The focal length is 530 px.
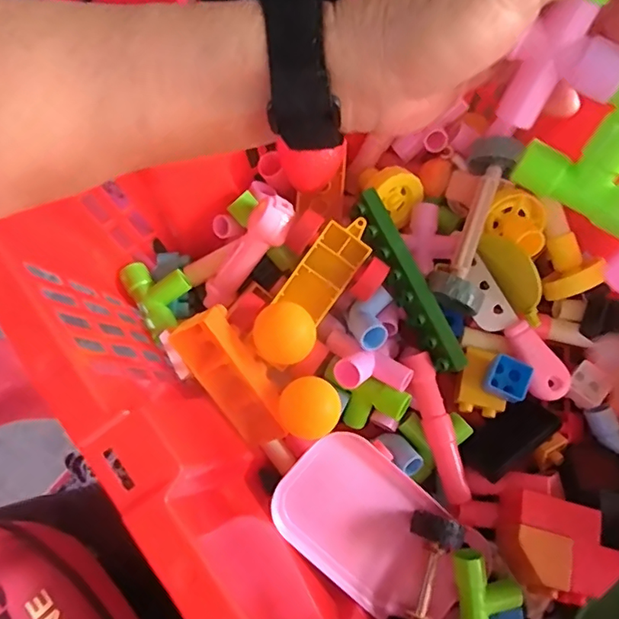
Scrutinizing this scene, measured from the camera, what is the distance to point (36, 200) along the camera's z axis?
0.730 feet

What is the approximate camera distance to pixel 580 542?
0.960 ft

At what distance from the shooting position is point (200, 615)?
19.4 centimetres

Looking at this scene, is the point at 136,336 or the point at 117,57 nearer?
the point at 117,57

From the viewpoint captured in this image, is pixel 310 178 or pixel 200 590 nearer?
pixel 200 590

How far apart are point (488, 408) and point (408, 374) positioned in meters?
0.069

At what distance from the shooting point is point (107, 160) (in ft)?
0.692

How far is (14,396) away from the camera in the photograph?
0.352m

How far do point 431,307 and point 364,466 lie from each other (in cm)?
10.7

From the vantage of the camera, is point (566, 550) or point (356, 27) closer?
point (356, 27)

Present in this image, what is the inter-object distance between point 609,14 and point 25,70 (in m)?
0.210

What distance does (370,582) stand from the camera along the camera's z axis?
0.314 meters

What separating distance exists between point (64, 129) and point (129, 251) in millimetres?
162

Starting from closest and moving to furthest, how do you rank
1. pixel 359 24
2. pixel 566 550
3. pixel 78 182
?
pixel 359 24
pixel 78 182
pixel 566 550

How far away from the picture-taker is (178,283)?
34.9cm

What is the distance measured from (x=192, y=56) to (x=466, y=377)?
0.854 ft

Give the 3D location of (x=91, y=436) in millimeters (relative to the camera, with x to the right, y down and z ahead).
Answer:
(-88, 52, 212)

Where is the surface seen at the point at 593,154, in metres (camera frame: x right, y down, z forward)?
(0.115, -0.063, 0.215)

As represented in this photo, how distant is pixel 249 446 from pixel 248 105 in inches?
8.01

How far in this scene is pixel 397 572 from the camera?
319 millimetres

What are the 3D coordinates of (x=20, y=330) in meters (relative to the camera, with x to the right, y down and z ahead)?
(-0.119, 0.009, 0.218)

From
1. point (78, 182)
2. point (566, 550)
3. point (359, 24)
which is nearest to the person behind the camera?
point (359, 24)

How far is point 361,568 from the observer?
1.037ft
